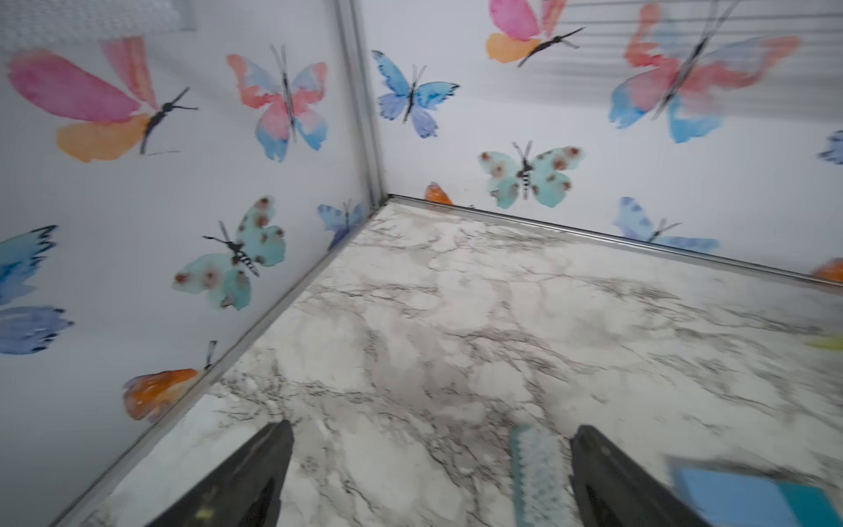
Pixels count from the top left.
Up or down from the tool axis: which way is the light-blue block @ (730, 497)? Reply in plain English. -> In the tool frame, pointing straight at the light-blue block @ (730, 497) requires the gripper to move down.
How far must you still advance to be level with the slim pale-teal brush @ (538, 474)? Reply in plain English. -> The approach depth from the fingertips to the slim pale-teal brush @ (538, 474) is about 7.1 cm.
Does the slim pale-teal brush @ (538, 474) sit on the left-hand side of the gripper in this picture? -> no
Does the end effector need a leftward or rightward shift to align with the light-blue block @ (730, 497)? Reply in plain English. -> Relative to my fingers, the light-blue block @ (730, 497) is on my right.
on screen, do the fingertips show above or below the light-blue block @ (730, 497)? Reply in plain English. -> In the camera image, the fingertips are above the light-blue block @ (730, 497).
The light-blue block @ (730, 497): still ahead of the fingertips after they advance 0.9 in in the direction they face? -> yes
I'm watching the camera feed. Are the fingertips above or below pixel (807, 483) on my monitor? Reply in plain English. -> The fingertips appear above pixel (807, 483) in the picture.
